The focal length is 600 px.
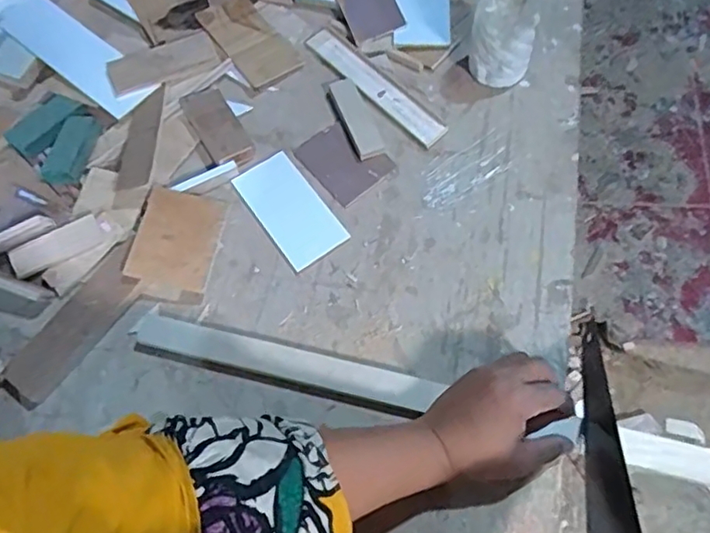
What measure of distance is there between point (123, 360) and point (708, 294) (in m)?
1.03

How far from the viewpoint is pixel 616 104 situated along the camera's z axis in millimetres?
1310

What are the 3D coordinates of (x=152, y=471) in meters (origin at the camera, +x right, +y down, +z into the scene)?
(-0.103, 0.104, 0.306)

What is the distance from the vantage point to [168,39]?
2.251 feet

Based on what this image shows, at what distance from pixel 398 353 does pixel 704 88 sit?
1.14 meters

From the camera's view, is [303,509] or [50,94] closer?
[303,509]

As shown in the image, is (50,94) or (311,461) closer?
(311,461)

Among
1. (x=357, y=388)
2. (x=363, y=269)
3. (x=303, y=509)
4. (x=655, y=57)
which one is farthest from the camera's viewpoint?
(x=655, y=57)

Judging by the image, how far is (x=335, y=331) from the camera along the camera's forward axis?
1.830 feet

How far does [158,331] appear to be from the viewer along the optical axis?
564 millimetres

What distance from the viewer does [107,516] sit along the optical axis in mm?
260

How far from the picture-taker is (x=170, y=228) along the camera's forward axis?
0.59 m

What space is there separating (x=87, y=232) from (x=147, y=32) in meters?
0.28

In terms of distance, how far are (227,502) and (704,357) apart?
104.8 centimetres

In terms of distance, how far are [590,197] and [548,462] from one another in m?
0.86

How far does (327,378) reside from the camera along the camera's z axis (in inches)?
20.91

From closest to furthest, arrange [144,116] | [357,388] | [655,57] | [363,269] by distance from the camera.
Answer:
[357,388], [363,269], [144,116], [655,57]

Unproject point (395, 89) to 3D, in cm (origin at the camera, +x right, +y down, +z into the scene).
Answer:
(4.4, -19.4, 66.0)

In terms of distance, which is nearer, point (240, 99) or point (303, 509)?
point (303, 509)

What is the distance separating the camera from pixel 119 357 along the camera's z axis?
1.847ft

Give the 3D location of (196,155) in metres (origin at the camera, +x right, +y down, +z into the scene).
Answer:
(-0.170, -0.120, 0.646)

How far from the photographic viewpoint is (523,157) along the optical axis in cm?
62.0

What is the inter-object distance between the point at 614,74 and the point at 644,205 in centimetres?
33.5
